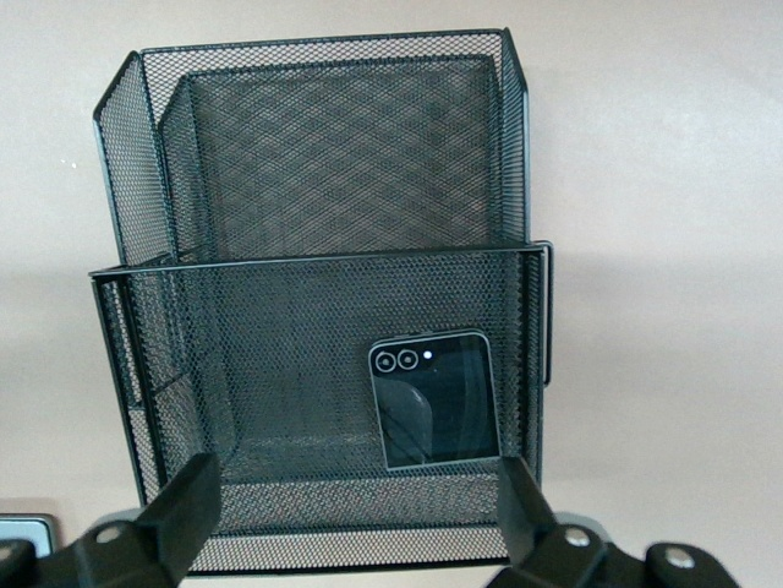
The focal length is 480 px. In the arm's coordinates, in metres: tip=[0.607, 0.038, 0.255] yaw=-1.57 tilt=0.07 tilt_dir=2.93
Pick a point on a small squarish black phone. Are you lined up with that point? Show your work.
Small squarish black phone: at (432, 402)
Going straight down, the gripper lands at: (377, 357)
Error right in the picture ≈ 0.033 m
Error up in the picture ≈ -0.030 m
Picture right, in the arm's axes = (cos(yaw), sin(yaw)) = (cos(-1.57), sin(-1.57)) = (0.001, -1.000)
Picture up, in the arm's axes = (-sin(yaw), cos(yaw)) = (1.000, 0.001)
Move = error right × picture right + error up × picture up = 0.033 × (0.001, -1.000) + (-0.030) × (1.000, 0.001) = (-0.030, -0.033) m
Target = tip + move = (0.607, 0.038) + (-0.030, -0.033) = (0.577, 0.005) m
Distance to move = √((-0.030)² + (-0.033)²) = 0.045 m
Lined up (within 0.02 m)? 0.045 ≥ 0.02, so no
